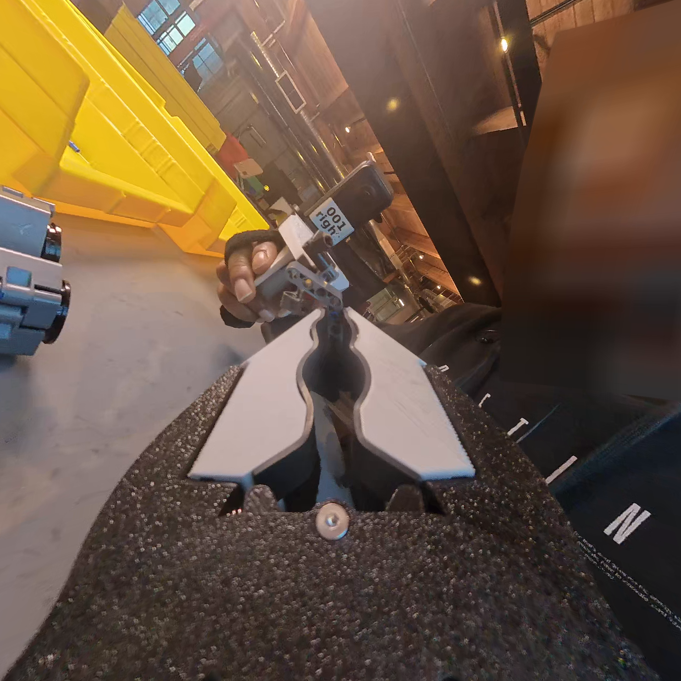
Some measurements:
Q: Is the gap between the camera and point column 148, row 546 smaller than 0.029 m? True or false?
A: false
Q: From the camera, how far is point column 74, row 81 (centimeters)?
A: Around 15.5 cm.
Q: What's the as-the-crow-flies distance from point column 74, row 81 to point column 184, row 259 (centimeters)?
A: Around 23.5 cm, point to point.
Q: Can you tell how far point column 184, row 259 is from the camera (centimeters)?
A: 38.0 cm from the camera.
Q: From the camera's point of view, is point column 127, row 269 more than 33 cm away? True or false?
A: false
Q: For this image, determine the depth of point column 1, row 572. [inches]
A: Somewhere near 3.4 in.
